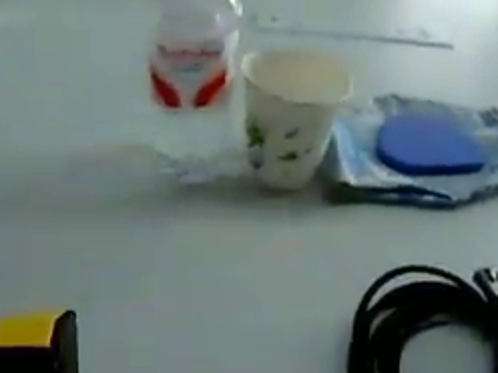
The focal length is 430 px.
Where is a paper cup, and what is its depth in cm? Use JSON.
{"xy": [284, 115], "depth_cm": 25.5}
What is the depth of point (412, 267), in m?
0.240
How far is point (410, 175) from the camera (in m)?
0.331
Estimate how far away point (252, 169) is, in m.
0.315
